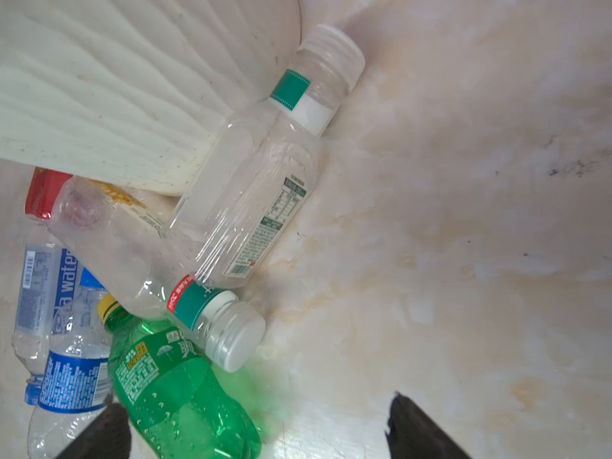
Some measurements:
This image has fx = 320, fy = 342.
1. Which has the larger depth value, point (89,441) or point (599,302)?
Point (599,302)
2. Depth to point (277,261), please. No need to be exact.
Roughly 9 in
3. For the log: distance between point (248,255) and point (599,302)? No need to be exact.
Roughly 7 in
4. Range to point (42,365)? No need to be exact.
Roughly 11 in
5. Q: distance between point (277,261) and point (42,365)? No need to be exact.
Roughly 10 in
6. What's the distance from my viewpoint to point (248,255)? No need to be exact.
Roughly 8 in
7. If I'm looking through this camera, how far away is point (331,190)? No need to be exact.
Roughly 9 in
